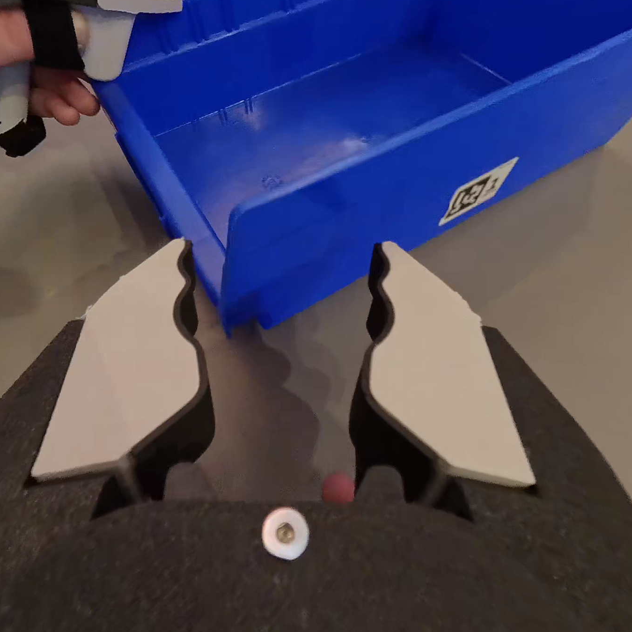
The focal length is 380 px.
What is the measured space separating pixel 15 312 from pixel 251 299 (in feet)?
0.530

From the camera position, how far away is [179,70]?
0.765ft

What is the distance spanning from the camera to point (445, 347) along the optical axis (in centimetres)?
8.8

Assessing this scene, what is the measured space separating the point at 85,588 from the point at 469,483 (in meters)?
0.055

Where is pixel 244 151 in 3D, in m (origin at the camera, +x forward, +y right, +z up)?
(0.256, -0.054, 0.121)

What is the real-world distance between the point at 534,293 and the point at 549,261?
24mm

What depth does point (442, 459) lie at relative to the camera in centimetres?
6.7

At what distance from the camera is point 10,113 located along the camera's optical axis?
192mm

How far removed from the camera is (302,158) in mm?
254

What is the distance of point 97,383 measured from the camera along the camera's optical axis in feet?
0.236

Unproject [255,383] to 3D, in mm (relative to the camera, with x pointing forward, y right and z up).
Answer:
(195, -33, -32)

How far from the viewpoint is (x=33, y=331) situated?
206 millimetres

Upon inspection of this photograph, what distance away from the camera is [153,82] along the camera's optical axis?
22.9 cm

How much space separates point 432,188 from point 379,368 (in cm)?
10.8

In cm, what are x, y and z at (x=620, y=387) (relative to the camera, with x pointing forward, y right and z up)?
(19.5, 13.9, -3.0)

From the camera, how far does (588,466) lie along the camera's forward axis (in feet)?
0.228
